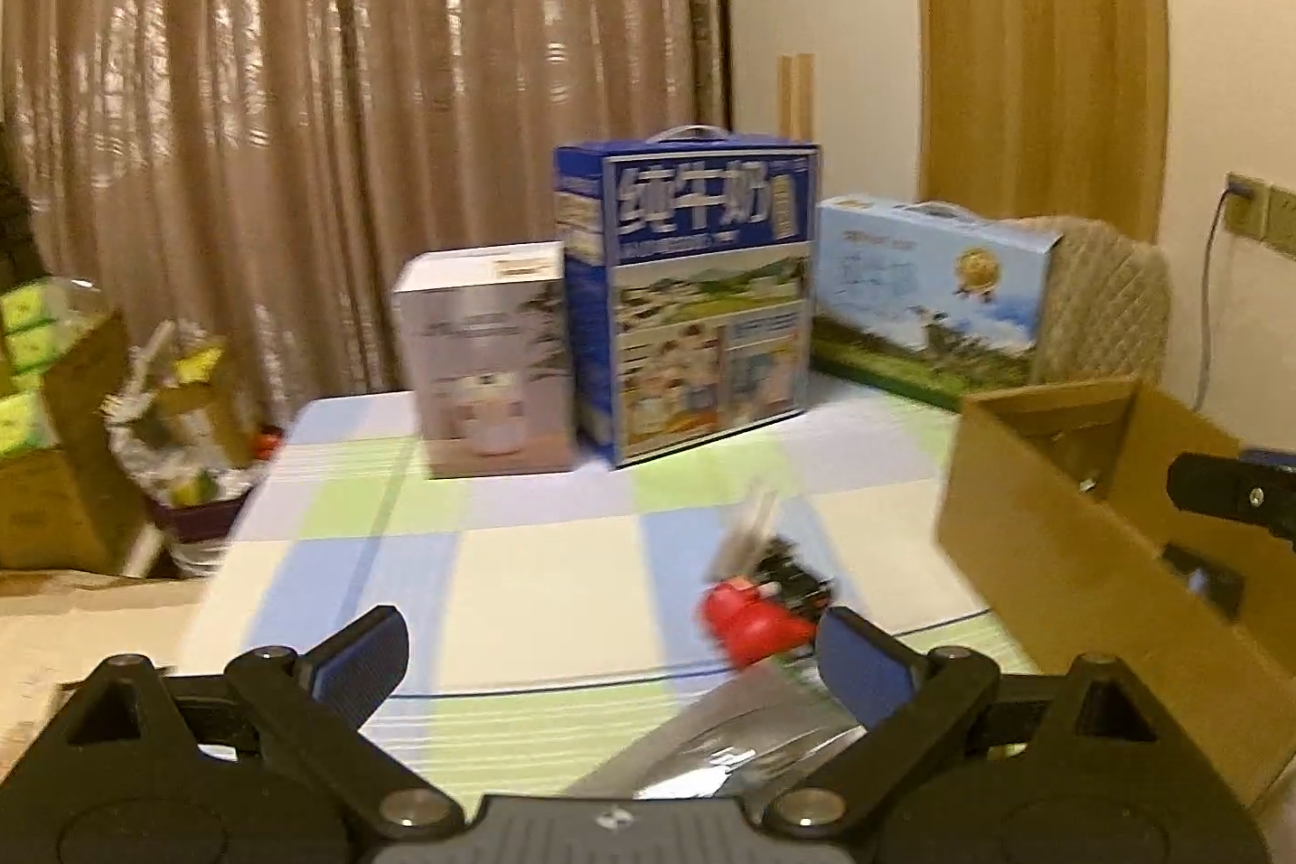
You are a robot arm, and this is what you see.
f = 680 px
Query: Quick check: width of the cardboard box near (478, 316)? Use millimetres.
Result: Looks like 140 mm.
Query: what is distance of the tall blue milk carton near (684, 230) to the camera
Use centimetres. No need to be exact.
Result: Its depth is about 54 cm.
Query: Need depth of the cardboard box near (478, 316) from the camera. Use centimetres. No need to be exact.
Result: About 54 cm from the camera.
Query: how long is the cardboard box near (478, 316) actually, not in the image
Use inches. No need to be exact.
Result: Best guess, 8 in.
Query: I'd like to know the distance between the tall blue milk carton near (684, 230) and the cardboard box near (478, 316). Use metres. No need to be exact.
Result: About 0.18 m.
